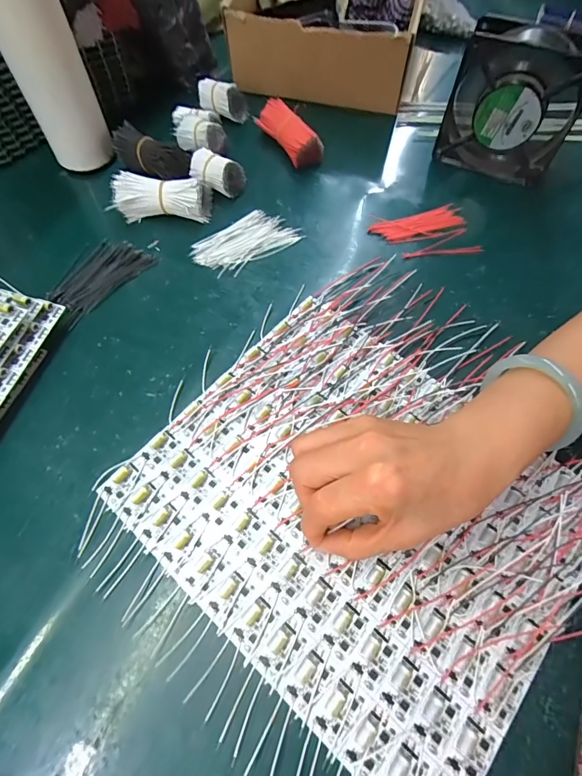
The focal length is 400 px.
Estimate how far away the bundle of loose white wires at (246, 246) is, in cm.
39.8
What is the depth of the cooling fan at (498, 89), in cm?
40.3
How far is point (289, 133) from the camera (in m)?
0.432
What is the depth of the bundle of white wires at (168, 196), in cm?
40.3
